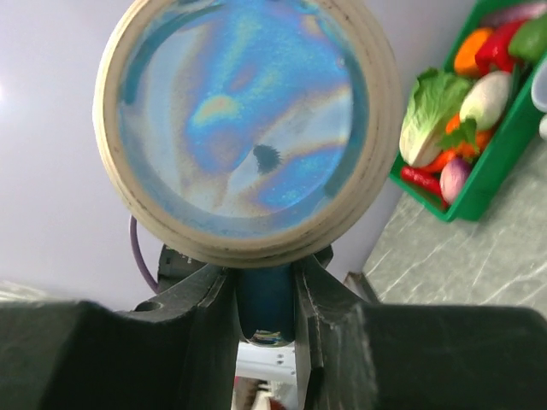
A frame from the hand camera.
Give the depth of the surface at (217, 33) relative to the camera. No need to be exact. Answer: 8cm
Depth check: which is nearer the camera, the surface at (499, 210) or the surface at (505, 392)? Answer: The surface at (505, 392)
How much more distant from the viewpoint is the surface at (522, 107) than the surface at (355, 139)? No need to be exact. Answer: 37cm
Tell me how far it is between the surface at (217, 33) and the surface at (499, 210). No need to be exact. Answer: 54cm
